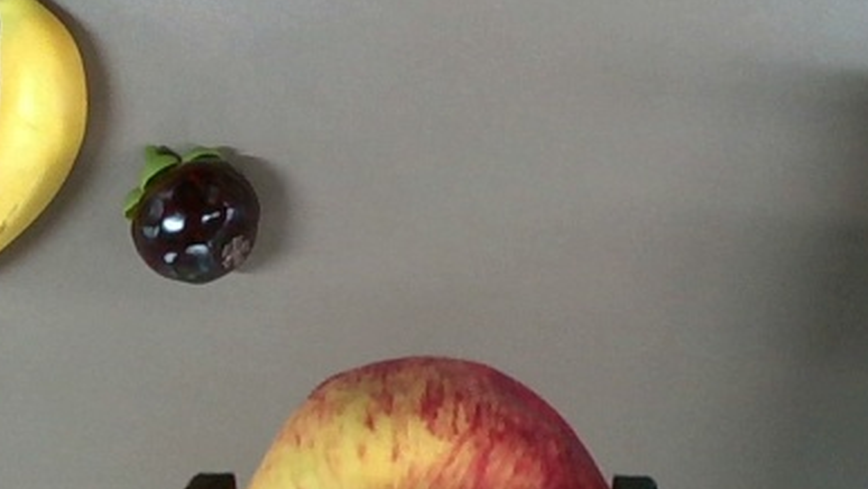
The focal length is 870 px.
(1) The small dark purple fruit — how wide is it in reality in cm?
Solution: 6 cm.
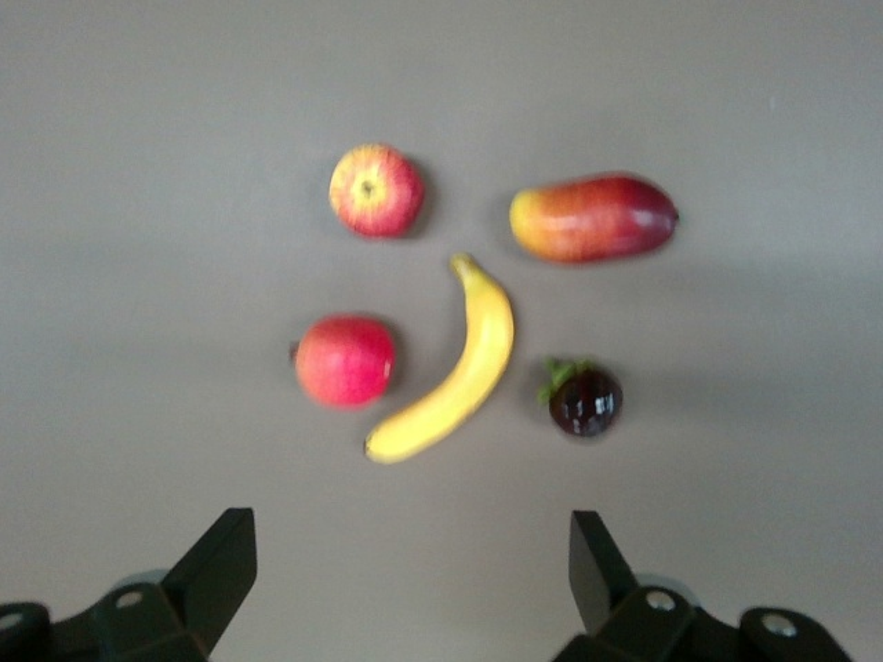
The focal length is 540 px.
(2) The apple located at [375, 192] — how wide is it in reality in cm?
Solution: 7 cm.
